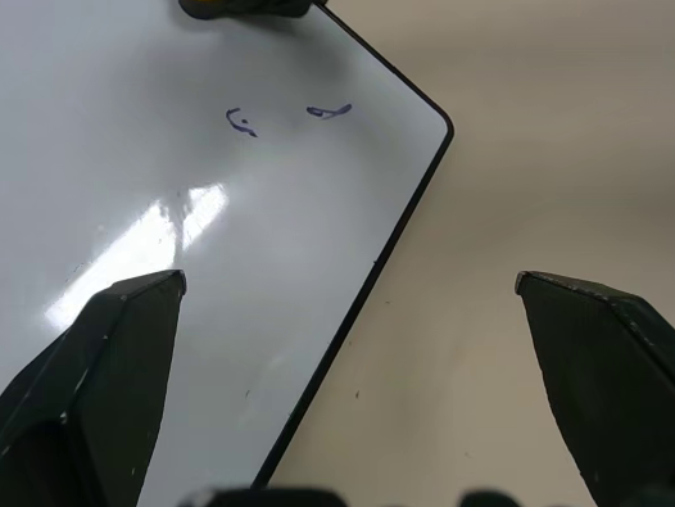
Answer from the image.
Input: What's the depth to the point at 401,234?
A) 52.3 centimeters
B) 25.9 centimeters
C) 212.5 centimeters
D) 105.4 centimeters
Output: B
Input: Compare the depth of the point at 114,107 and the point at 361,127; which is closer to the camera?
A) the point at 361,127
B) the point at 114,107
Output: B
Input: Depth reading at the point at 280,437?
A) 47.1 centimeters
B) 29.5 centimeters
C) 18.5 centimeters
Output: C
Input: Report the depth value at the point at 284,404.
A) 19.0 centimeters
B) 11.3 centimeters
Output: A
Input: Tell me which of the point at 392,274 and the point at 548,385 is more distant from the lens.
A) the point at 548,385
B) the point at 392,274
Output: B
